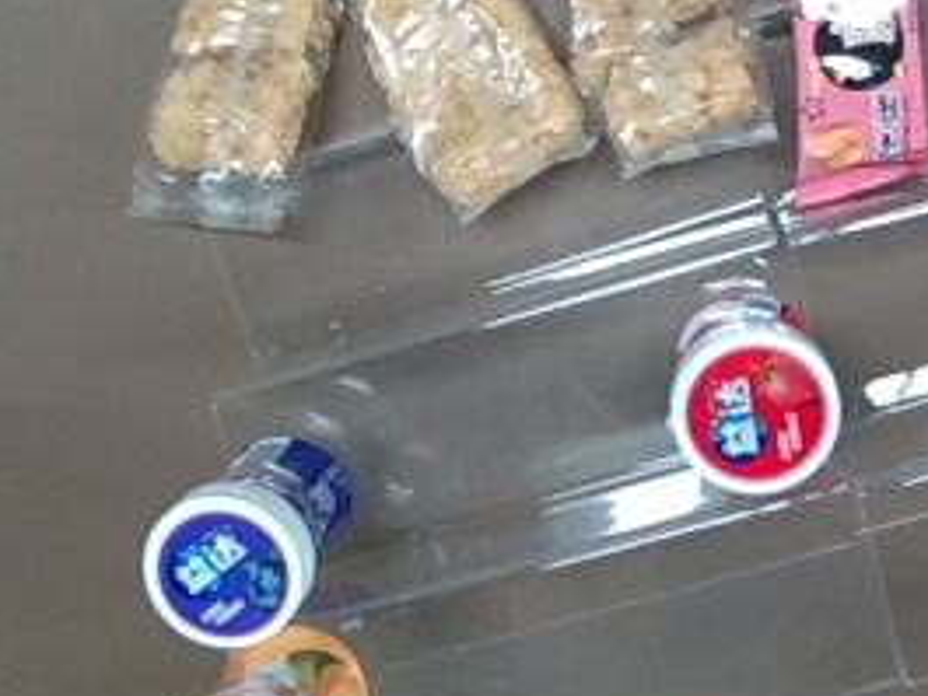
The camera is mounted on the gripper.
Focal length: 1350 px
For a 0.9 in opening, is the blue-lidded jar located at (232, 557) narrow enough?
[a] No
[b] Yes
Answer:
a
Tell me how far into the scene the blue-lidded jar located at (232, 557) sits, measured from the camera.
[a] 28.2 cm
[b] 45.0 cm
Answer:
b
